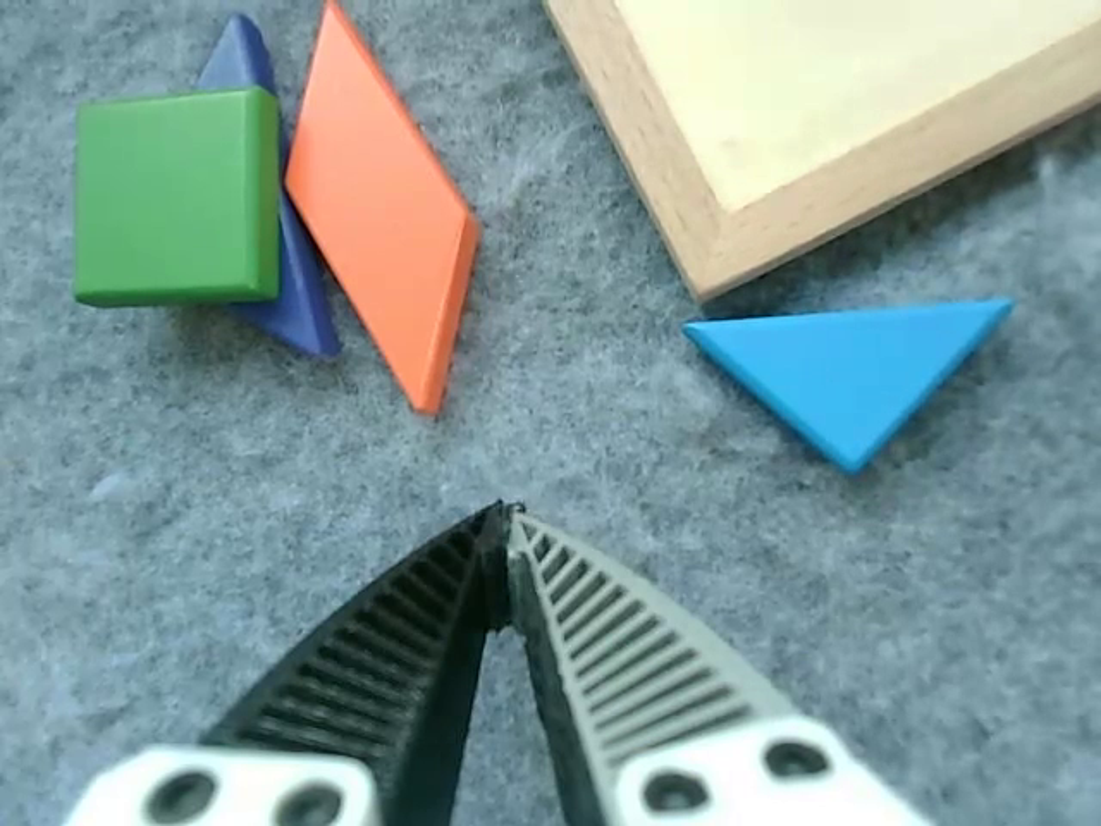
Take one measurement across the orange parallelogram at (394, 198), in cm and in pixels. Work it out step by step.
True span: about 2.5 cm
Edges: (317, 246), (442, 170)
Apparent span = sqrt((442 - 317)^2 + (246 - 170)^2) = 146 px
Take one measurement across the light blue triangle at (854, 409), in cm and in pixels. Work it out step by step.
True span: about 2.3 cm
Edges: (847, 311), (859, 468)
Apparent span = sqrt((859 - 847)^2 + (468 - 311)^2) = 157 px
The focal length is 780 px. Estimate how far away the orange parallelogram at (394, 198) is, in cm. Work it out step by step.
Distance from the camera = focal length * true span / apparent span = 780 * 2.5 / 146 = 13.4 cm
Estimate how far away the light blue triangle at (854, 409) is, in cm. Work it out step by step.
Distance from the camera = focal length * true span / apparent span = 780 * 2.3 / 157 = 11.4 cm
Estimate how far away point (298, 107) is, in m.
0.142
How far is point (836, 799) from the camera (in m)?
0.068
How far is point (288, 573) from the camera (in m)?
0.138
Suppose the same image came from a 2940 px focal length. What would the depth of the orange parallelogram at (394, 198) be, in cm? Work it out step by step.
Distance from the camera = focal length * true span / apparent span = 2940 * 2.5 / 146 = 50.3 cm
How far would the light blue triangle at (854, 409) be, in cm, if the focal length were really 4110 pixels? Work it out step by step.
Distance from the camera = focal length * true span / apparent span = 4110 * 2.3 / 157 = 60.2 cm
